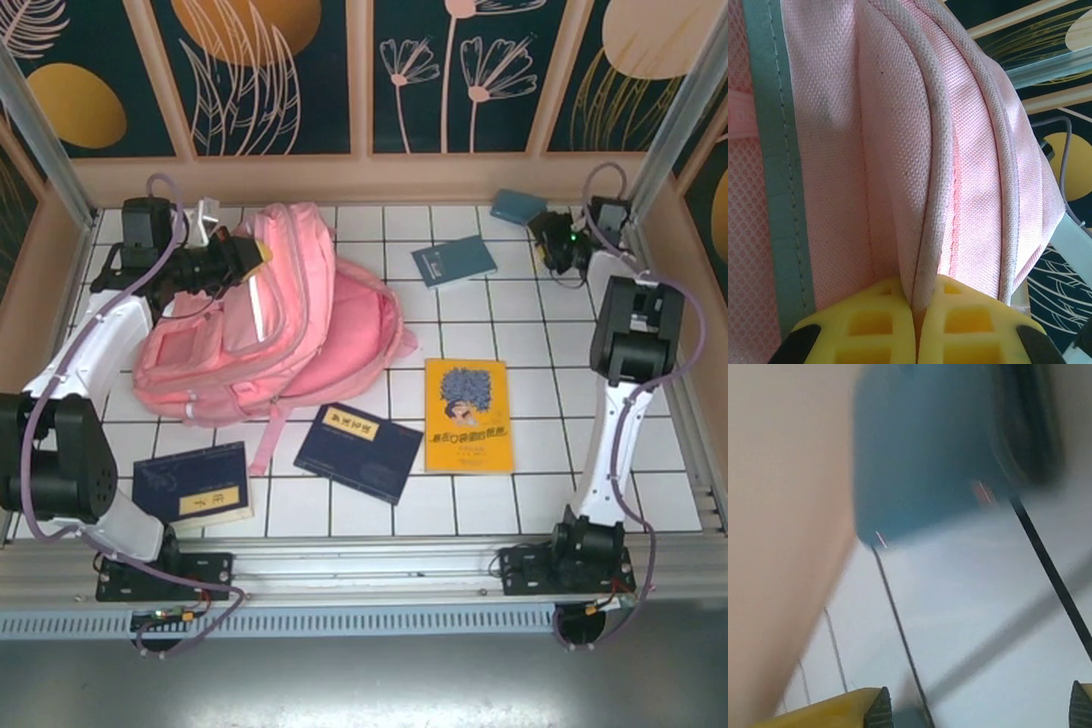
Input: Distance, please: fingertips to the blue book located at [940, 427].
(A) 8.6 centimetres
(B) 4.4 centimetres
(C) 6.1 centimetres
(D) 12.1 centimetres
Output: A
